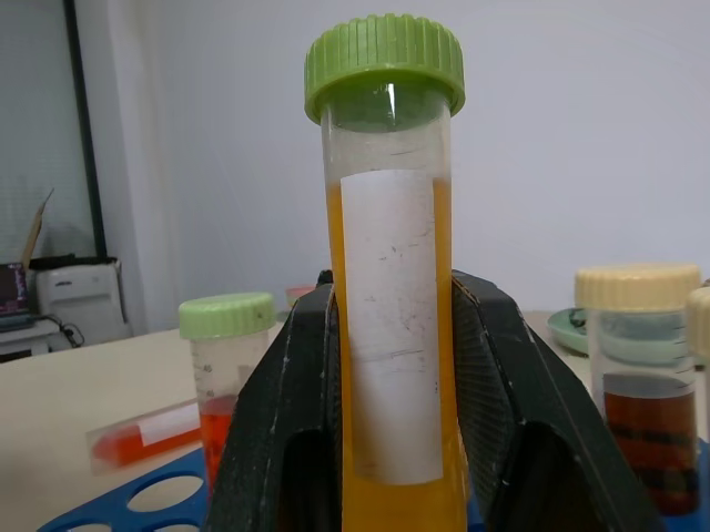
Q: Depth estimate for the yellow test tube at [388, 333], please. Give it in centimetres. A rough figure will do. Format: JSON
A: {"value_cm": 8}
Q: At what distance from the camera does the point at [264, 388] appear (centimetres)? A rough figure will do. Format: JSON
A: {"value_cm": 6}
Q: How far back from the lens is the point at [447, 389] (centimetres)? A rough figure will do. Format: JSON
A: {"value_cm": 9}
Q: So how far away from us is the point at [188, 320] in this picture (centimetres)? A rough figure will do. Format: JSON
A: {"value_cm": 16}
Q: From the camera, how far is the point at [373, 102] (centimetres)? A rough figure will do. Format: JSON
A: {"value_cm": 8}
